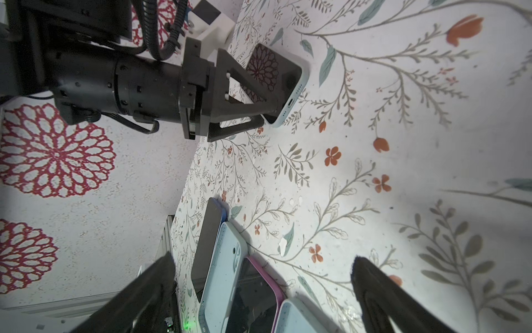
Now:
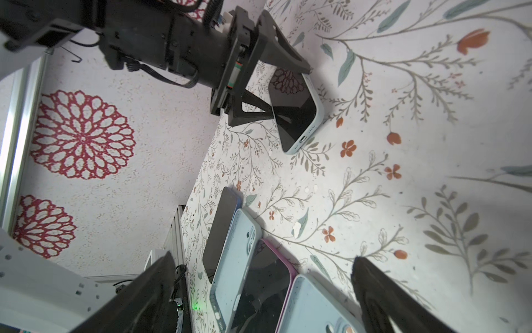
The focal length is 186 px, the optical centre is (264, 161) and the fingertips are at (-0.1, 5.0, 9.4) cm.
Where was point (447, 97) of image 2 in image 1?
[437, 97]
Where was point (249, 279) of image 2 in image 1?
[236, 300]
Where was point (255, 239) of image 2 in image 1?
[241, 256]
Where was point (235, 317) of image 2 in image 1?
out of view
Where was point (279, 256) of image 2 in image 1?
[264, 277]
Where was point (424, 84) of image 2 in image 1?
[411, 81]
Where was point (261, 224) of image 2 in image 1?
[247, 239]
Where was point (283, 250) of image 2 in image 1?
[270, 269]
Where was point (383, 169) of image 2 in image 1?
[371, 180]
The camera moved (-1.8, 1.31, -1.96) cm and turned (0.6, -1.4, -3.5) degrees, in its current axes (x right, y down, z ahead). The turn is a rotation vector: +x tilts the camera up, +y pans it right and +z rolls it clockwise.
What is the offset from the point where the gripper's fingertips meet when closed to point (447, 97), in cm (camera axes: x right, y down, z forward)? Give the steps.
Match in image 1: (437, 97)
Lens distortion: small, but non-square pixels can throw off triangulation
Estimated depth ≈ 13.2 cm
Right of the camera ≈ 13.0 cm
Down from the camera ≈ -4.3 cm
Offset = (right, down, depth) - fingertips = (13.0, -4.3, 13.2) - (-0.1, 5.0, 9.4) = (13.1, -9.3, 3.8) cm
Is that point where the fingertips would close? no
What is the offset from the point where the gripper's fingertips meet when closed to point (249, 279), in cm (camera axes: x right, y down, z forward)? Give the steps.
Match in image 1: (236, 300)
Lens distortion: small
Without the rotation = (236, 300) rotated by (-0.6, 1.4, 3.5) degrees = (232, 301)
Shift in y = 301 - 279 = 22 px
Pixels from centre = 301 - 161 = 140 px
Depth = (focal length * move down - pixels from centre * move ahead) / shift = (186 * 1.31 - 140 * (-1.96)) / 22 = (243.66 - (-274.4)) / 22 = 518.06 / 22 = 23.5 cm
Right of the camera ≈ -1.9 cm
Down from the camera ≈ 13.9 cm
Offset = (right, down, depth) - fingertips = (-1.9, 13.9, 23.5) - (-0.1, 5.0, 9.4) = (-1.8, 8.9, 14.1) cm
Is that point where the fingertips would close? no
